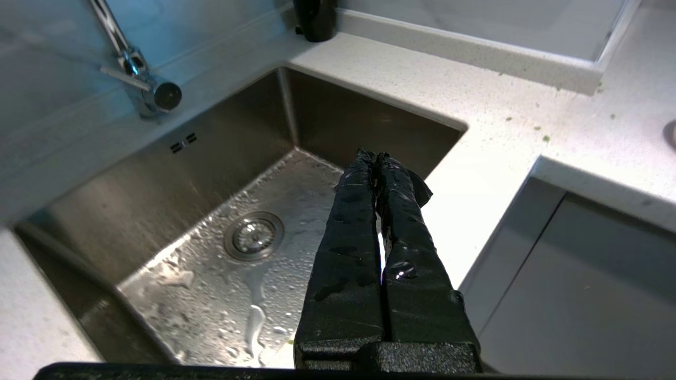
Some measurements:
Input: I'd like to know the distance between the steel sink seen at (x=221, y=211) and the surface at (x=128, y=110). No need to be exact. Answer in a sentence.
Output: The surface at (x=128, y=110) lies at a distance from the steel sink seen at (x=221, y=211) of about 245 mm.
Input: how far away is the surface at (x=168, y=172) from the camera in this shot
No need to be exact. Answer in a sentence.
Output: The distance from the camera to the surface at (x=168, y=172) is 584 mm.
Input: what depth is the steel sink seen at (x=221, y=211) at
No need to be exact. Answer in a sentence.
Output: In camera coordinates, the steel sink seen at (x=221, y=211) has a depth of 696 mm.
Input: Camera distance of the surface at (x=193, y=281)? No need to be exact. Tell me briefly.
Output: The surface at (x=193, y=281) is at a depth of 596 mm.
